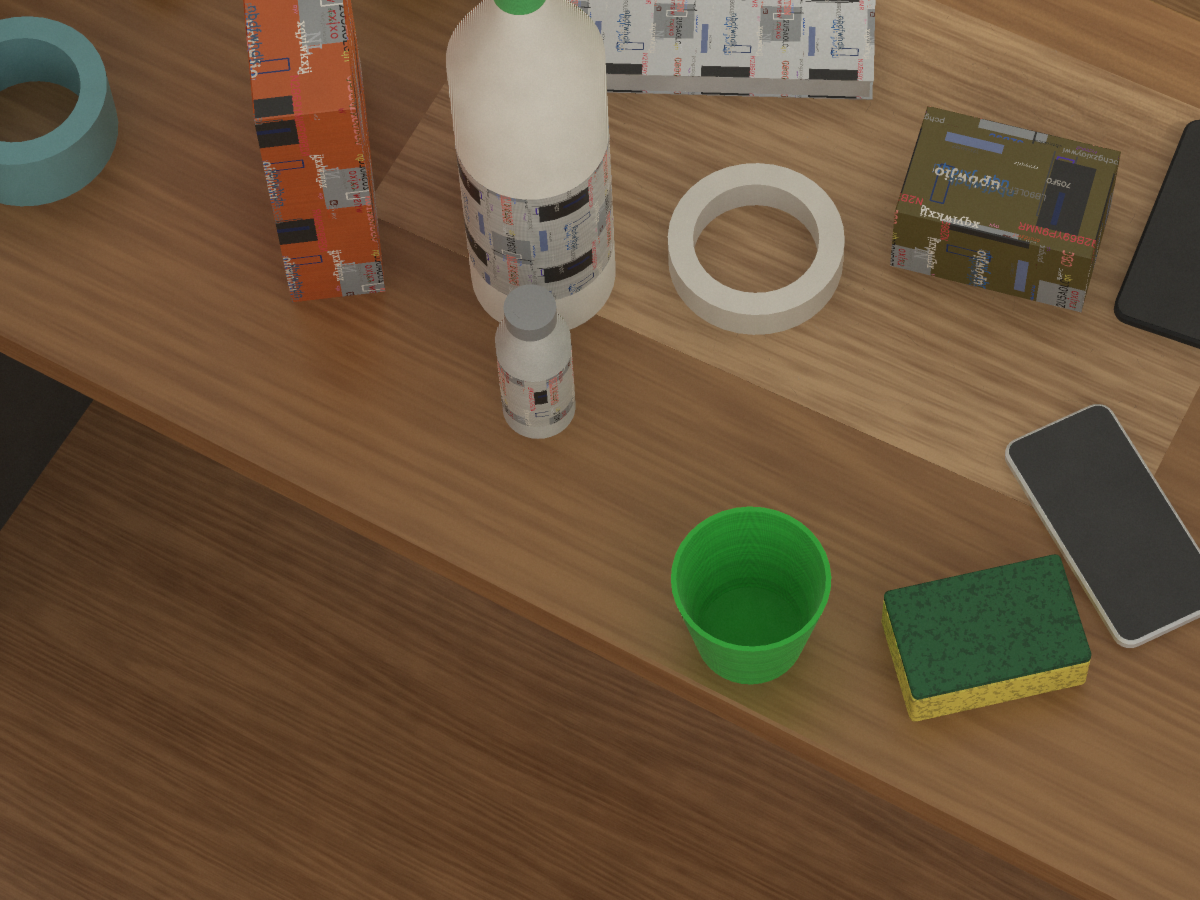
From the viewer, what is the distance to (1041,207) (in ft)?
6.935

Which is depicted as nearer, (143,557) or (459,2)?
(459,2)

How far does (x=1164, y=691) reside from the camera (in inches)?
80.27

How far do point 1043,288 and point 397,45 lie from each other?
1.440ft

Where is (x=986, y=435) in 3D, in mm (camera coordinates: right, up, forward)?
(228, 9, 2118)

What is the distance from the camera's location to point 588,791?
279.1 centimetres

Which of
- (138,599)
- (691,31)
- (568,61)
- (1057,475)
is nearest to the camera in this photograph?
(568,61)

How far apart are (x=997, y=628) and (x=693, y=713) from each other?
82.2 cm

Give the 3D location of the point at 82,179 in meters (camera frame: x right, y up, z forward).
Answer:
(-0.319, 0.167, 2.209)

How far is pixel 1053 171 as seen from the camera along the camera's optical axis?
2.125 m

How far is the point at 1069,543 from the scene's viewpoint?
2074mm

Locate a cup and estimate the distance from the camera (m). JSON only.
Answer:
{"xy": [750, 591], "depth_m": 2.071}

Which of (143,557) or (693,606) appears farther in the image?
(143,557)

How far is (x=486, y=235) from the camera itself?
6.810 ft

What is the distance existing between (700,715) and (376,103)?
75.1 centimetres

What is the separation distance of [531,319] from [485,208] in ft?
0.238

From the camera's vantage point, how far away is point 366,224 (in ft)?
6.902

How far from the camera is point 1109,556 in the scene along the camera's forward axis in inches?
81.48
